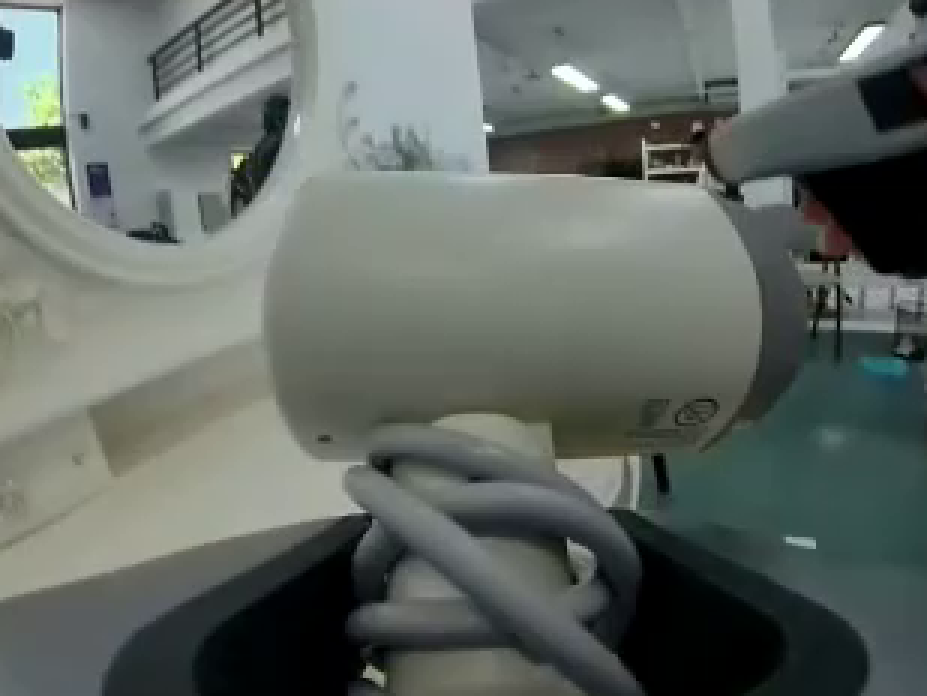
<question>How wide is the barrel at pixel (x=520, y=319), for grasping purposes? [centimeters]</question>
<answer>5.3</answer>
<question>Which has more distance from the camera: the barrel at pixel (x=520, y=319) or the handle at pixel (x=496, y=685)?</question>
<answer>barrel</answer>
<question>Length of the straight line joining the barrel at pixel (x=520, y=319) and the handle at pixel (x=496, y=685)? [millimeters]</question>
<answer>64</answer>
